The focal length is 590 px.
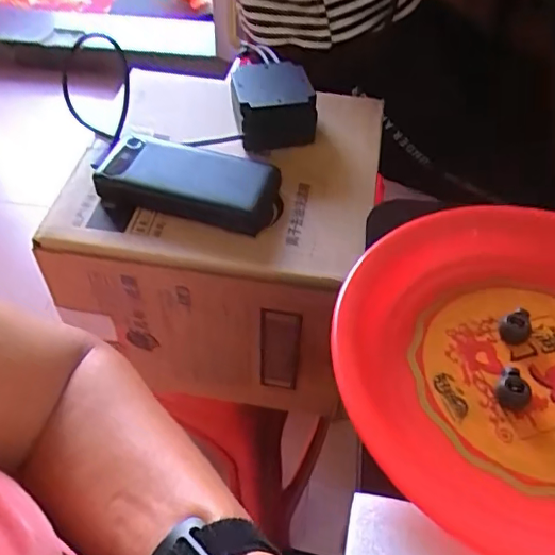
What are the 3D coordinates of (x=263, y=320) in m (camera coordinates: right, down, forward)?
(-0.013, 0.038, 0.525)

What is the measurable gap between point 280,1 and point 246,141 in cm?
25.1

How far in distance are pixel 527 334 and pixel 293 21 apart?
20.36 inches

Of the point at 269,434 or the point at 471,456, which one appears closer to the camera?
the point at 471,456

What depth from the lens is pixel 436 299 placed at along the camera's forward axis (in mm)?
368

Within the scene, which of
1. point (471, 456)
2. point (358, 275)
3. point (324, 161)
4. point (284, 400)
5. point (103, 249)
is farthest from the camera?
point (284, 400)

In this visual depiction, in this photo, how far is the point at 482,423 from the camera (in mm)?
311

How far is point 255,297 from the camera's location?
0.499 metres

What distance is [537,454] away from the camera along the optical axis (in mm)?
301

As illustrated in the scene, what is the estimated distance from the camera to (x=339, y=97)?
24.45 inches

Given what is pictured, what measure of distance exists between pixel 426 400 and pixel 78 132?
1.896 metres

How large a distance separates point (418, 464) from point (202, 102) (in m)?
0.481

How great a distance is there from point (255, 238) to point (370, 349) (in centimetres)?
20.2

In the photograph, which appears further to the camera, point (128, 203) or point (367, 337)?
point (128, 203)

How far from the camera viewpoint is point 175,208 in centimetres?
50.5

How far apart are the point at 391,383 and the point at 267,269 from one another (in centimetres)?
19.8

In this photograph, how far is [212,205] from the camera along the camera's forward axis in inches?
19.36

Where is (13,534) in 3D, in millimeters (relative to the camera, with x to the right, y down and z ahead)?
(-104, 102, 234)

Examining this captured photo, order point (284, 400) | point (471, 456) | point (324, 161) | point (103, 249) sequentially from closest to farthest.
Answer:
point (471, 456)
point (103, 249)
point (324, 161)
point (284, 400)

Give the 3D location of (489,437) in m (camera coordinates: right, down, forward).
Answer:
(0.110, 0.083, 0.306)

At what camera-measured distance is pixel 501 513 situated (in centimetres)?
27.5

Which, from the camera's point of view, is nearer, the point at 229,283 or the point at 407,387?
the point at 407,387

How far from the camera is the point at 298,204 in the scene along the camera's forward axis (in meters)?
0.535
